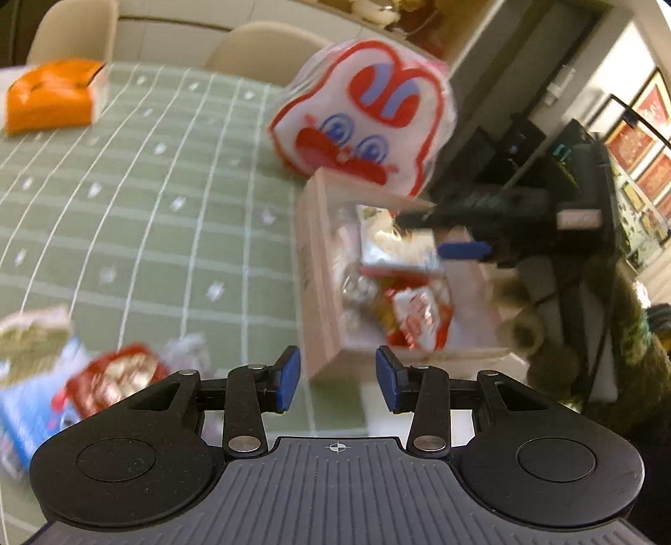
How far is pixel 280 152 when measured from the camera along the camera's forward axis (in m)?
0.364

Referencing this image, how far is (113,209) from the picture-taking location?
0.246 metres

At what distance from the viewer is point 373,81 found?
0.968ft

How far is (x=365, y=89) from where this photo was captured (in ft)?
0.985

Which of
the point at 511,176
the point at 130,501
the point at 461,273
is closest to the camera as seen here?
the point at 130,501

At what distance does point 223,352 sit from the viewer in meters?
0.224

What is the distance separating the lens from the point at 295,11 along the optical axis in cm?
84.5

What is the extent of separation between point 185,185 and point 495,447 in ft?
1.147

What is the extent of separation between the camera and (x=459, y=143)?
259.1 centimetres

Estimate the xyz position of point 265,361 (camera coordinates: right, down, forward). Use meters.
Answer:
(-0.055, 0.066, 0.235)

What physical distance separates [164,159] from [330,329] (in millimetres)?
284

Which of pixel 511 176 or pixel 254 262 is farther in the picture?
pixel 511 176

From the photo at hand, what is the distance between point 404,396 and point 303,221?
23.8 centimetres

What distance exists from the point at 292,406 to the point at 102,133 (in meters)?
0.398

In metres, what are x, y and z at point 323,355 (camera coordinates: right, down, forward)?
(-0.009, 0.055, 0.215)

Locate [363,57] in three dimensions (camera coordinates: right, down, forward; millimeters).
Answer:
(29, -239, 281)

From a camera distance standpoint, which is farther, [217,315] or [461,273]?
[461,273]

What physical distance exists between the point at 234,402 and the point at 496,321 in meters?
0.296

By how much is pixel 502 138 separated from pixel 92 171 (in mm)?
2347

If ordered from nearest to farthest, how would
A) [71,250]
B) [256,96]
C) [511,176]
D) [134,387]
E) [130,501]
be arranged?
[130,501], [134,387], [71,250], [256,96], [511,176]

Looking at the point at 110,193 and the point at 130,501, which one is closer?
the point at 130,501

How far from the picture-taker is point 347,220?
336 millimetres

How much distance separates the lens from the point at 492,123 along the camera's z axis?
2373mm
